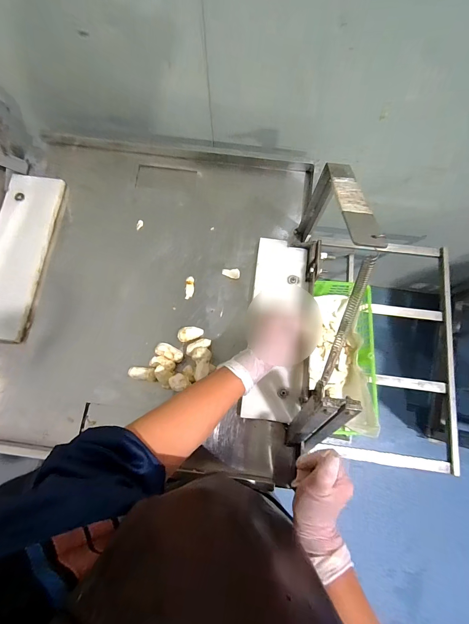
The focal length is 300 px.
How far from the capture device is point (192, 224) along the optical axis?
0.562 metres

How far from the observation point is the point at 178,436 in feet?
1.081

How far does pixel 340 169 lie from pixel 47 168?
583 mm

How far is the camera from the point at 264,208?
57.5 cm

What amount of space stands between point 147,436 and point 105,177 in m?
0.510

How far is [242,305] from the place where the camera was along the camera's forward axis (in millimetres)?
532

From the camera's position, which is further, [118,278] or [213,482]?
[118,278]

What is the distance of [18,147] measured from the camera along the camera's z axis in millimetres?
576

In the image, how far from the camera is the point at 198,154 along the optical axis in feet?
1.966

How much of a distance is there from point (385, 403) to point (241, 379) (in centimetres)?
105.4

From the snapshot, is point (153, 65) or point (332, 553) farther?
point (153, 65)

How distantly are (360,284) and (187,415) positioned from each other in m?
0.237

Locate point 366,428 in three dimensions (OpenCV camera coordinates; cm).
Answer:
(28.6, 25.1, 63.9)

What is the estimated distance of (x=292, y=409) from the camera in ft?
1.559

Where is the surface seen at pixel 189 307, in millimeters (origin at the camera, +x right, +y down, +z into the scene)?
(-81, -8, 536)

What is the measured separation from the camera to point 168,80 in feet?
1.749

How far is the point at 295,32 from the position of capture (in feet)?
1.666

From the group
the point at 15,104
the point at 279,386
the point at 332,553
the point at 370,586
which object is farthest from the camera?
the point at 370,586

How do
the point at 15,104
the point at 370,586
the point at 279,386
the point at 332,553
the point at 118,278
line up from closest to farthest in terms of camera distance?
the point at 332,553
the point at 279,386
the point at 118,278
the point at 15,104
the point at 370,586

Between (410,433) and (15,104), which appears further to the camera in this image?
(410,433)

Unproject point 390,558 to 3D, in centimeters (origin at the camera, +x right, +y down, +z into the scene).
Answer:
(59.8, 94.9, 113.6)

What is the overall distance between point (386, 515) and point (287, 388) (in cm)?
110.1
